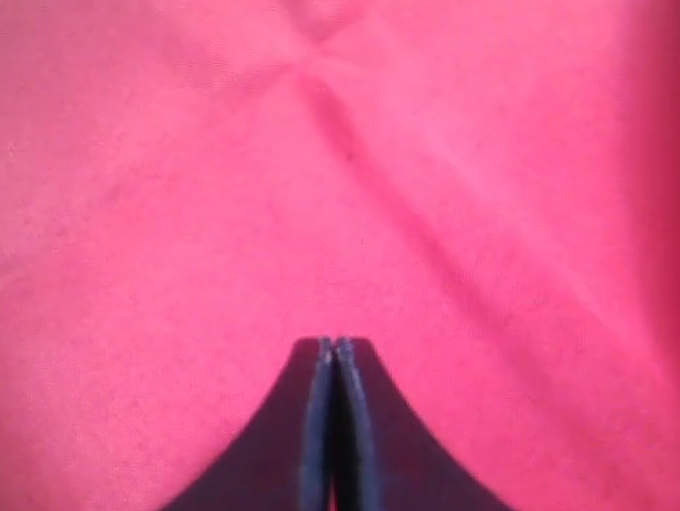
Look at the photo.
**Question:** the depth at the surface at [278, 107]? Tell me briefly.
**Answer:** Seen from the camera, the surface at [278, 107] lies at a depth of 15.9 cm.

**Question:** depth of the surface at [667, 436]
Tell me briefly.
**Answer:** From the viewpoint of this photo, the surface at [667, 436] is 13.4 cm away.

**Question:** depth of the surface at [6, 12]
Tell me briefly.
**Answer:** Along the camera's viewing axis, the surface at [6, 12] is 16.9 cm out.

